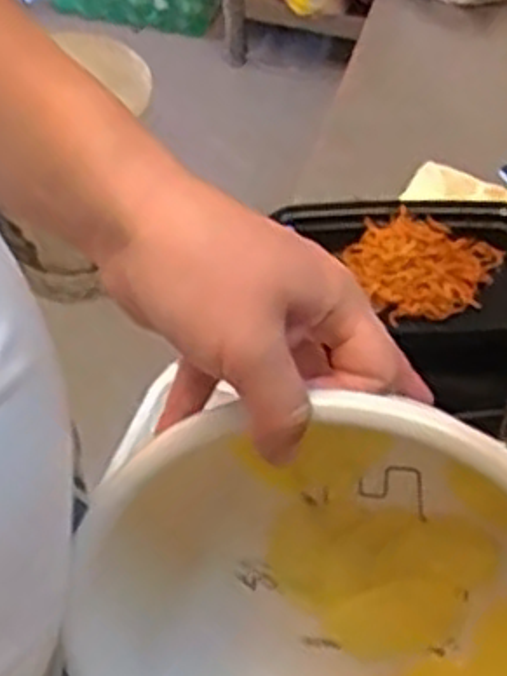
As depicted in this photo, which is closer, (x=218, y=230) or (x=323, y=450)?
(x=218, y=230)

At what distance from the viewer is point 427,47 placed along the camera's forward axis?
1209 millimetres

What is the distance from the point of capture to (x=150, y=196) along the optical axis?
0.41m

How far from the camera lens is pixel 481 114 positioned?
1.13 meters

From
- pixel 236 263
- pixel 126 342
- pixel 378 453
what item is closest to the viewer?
pixel 236 263

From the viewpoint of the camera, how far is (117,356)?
78.9 centimetres

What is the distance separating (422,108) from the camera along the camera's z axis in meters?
1.13

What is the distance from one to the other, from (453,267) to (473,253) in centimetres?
3.2

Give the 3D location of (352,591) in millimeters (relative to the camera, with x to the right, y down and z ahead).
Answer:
(53, 133, 572)

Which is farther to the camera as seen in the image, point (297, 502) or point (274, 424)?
point (297, 502)

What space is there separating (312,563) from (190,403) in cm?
14.7

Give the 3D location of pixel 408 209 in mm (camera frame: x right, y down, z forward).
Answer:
(123, -102, 839)

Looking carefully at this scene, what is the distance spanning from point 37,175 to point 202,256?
0.08 metres

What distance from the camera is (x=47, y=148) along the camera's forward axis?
1.384 ft

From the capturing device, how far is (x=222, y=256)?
40.5 centimetres

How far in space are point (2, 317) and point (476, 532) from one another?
27.8 centimetres

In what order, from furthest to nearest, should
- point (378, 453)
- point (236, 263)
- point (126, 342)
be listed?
point (126, 342), point (378, 453), point (236, 263)

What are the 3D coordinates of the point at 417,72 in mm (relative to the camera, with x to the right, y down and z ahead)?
(184, -299, 1180)

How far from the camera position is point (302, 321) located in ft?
1.38

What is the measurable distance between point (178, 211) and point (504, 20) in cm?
92.7

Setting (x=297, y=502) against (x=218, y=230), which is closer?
(x=218, y=230)

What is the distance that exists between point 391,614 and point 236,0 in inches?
83.23

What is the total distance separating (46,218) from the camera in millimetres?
440
